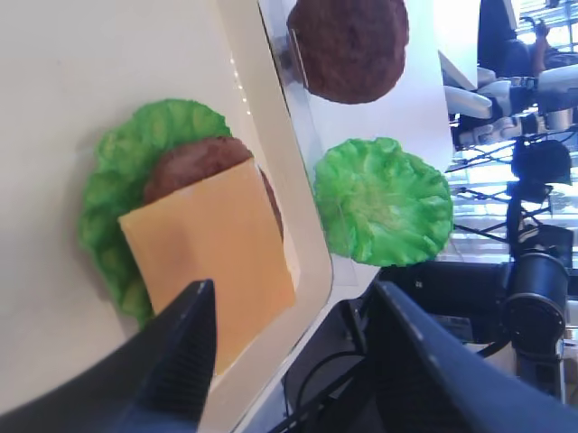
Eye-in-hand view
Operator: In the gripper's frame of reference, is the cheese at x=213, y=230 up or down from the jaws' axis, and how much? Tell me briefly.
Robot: The gripper should go 0.9 inches down.
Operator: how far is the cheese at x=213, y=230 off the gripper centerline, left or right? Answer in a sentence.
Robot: The sideways correction needed to align the end effector with the cheese is 1.4 inches left.
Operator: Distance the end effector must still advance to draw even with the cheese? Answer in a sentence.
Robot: Counting only the direction the gripper points, the cheese is ahead of the jaw tips by 3.5 inches.
